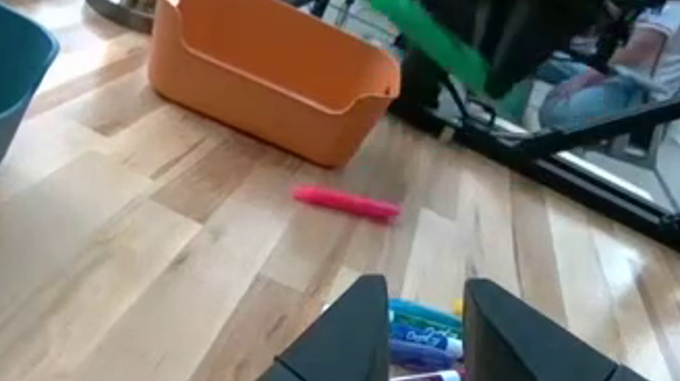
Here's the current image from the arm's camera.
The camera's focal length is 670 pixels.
what's the side-to-side gap from the fingers to the red marker at 322,197
Use cm. Roughly is fine. Say it as you would aloud.
Left five centimetres

wrist view, how much up or down to line the jaws with the blue marker at 409,334 (cm)? Roughly is fine. Say it as you would aloud.
Down sixteen centimetres

how much further forward from the fingertips to the red marker at 322,197
Use cm. Roughly is fine. Say it as you would aloud.
Thirty-eight centimetres

